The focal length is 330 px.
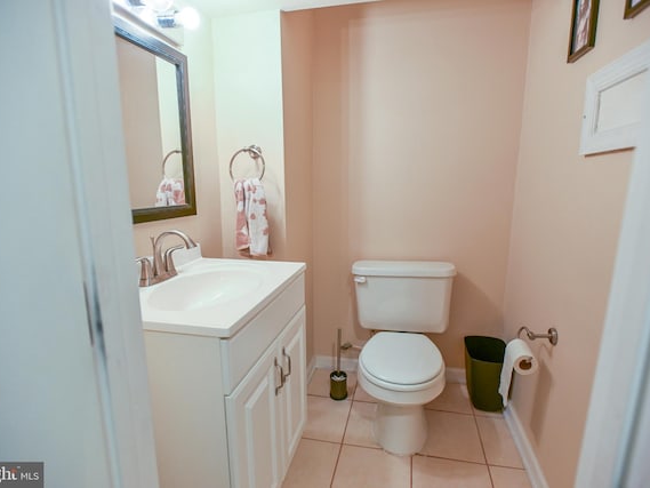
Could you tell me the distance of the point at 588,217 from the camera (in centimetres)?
105

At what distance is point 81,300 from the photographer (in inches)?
15.7

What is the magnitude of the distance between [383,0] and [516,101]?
2.84 ft

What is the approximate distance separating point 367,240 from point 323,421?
1.01 meters

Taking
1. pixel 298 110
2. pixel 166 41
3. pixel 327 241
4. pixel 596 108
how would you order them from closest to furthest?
pixel 596 108 → pixel 166 41 → pixel 298 110 → pixel 327 241

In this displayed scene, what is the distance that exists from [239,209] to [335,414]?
1189mm

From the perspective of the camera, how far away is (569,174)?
3.92 ft

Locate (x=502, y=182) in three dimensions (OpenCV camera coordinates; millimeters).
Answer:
(961, -334, 1790)

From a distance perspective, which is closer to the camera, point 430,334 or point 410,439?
point 410,439

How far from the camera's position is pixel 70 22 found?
35 centimetres

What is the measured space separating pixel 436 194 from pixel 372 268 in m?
0.56

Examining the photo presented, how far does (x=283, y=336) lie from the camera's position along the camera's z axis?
47.1 inches

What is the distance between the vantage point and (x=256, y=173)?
5.25 feet

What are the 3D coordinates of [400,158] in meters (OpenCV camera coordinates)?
(0.43, -0.48, 1.87)

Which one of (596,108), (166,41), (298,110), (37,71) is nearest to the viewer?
(37,71)

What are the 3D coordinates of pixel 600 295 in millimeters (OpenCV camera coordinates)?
(807, 151, 963)

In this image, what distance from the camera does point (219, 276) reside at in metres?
1.33

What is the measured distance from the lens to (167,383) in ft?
2.89

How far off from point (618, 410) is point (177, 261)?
1346 mm

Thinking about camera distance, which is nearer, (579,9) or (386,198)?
(579,9)

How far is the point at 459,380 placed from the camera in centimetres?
204

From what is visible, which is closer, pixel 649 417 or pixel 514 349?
pixel 649 417

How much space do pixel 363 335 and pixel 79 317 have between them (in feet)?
6.05
